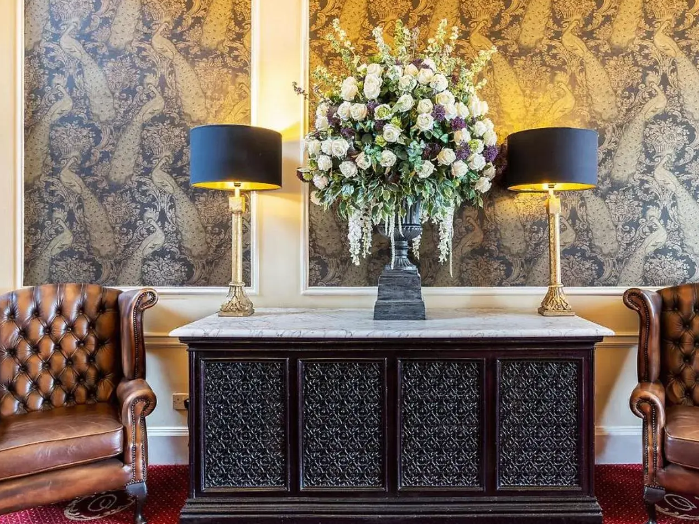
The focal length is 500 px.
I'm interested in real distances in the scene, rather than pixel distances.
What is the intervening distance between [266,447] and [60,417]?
3.37 feet

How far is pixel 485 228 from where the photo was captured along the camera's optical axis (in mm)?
3015

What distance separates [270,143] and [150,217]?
967 millimetres

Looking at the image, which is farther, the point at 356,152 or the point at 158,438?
the point at 158,438

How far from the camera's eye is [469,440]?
2410mm

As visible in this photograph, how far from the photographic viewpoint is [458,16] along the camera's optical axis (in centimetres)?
296

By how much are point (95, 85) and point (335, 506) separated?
281 cm

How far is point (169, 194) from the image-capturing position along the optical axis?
3217mm

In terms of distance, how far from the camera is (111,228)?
3.26 metres

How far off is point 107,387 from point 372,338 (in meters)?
1.56

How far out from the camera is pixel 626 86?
288 cm

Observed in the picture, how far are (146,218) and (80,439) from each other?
51.9 inches

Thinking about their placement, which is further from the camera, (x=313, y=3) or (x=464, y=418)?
(x=313, y=3)

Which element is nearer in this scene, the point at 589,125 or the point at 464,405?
the point at 464,405

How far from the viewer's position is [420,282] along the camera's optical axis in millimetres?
2749

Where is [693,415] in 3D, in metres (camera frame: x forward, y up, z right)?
(2.35, -0.76, 1.71)

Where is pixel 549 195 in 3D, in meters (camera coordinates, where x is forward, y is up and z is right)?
(2.73, 0.38, 1.15)

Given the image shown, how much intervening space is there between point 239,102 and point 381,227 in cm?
123

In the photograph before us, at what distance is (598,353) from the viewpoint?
3010mm

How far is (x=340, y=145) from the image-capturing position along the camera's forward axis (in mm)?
2443

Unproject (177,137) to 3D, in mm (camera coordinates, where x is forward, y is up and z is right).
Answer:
(3198, 775, -1041)
